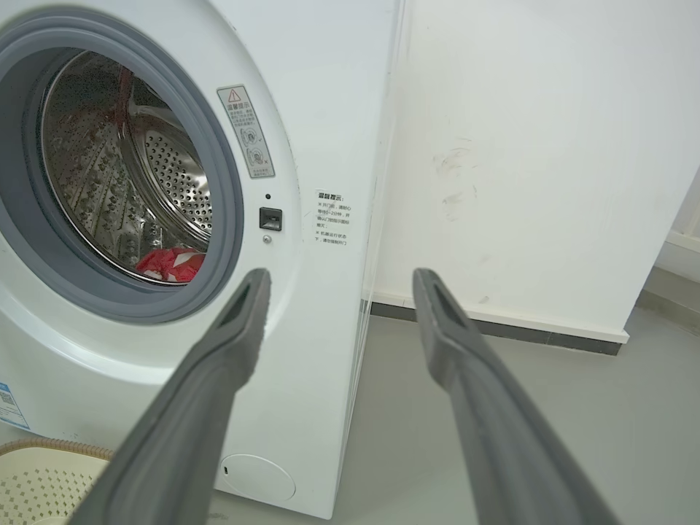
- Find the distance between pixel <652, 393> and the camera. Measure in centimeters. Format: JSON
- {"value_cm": 87.0}
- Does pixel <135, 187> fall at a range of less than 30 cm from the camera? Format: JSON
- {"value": false}
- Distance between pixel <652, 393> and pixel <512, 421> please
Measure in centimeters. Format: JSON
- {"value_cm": 110.8}
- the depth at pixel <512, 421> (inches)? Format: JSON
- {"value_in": 2.7}
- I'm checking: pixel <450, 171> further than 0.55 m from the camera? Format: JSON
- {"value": true}
